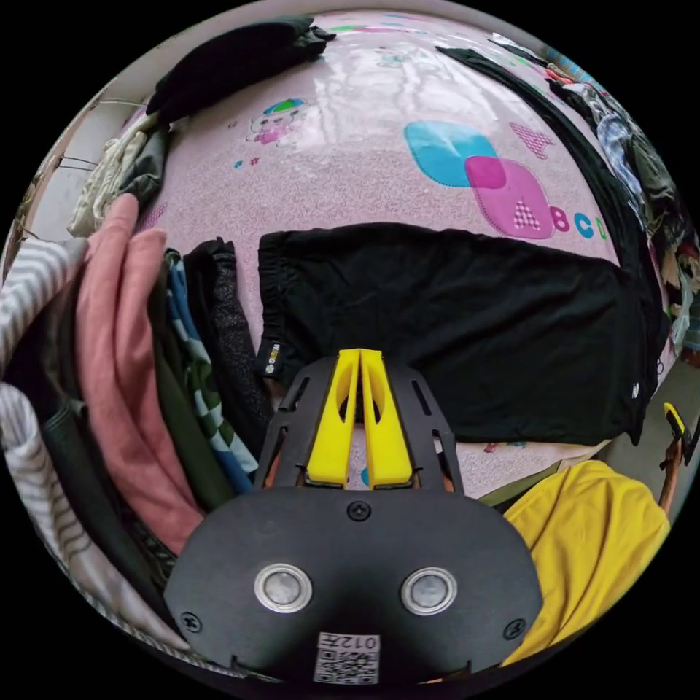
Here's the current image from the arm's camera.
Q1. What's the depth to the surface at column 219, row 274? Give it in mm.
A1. The surface at column 219, row 274 lies at roughly 227 mm from the camera.

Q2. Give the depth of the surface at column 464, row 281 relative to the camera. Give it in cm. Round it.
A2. In camera coordinates, the surface at column 464, row 281 has a depth of 24 cm.

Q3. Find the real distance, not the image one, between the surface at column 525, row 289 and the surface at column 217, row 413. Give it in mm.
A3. Measured in 3D, the distance from the surface at column 525, row 289 to the surface at column 217, row 413 is 436 mm.

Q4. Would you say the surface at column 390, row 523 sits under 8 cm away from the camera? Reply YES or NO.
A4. YES.

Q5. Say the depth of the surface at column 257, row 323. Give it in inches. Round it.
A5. Along the camera's viewing axis, the surface at column 257, row 323 is 12 in out.

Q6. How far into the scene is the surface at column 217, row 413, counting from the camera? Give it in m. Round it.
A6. The surface at column 217, row 413 lies at roughly 0.18 m from the camera.

